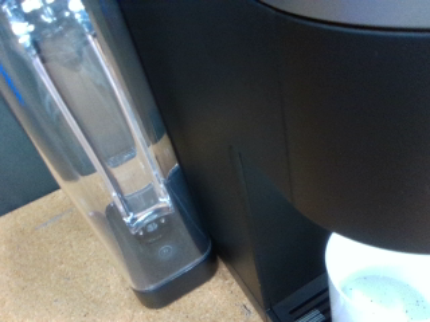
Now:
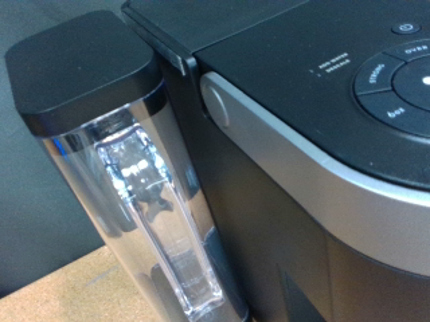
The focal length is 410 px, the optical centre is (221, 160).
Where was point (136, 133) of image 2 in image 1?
out of view
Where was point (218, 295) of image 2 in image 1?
[164, 201]
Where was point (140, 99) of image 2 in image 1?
out of view
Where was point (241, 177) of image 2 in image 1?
[181, 23]
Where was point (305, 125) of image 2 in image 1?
out of view
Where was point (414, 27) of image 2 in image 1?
out of view
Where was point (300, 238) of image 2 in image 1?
[249, 73]
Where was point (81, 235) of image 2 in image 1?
[31, 175]
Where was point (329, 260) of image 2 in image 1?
[284, 81]
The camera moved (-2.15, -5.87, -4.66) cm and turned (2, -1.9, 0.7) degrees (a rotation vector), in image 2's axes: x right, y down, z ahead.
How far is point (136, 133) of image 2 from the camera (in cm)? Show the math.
In image 1: out of view, so can't triangulate
Estimated depth ≈ 22.1 cm
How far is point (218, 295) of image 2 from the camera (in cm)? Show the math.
In image 1: (164, 201)
Lens distortion: small
Without the rotation = (164, 201) rotated by (-2, 1.9, -0.7) degrees = (178, 216)
Shift in y = 216 - 295 = -79 px
Pixels from centre = 216 - 160 = 56 px
Depth = (focal length * move down - pixels from centre * move ahead) / shift = (410 * (-5.87) - 56 * (-4.66)) / (-79) = (-2406.7 - (-260.96)) / (-79) = -2145.74 / (-79) = 27.2 cm
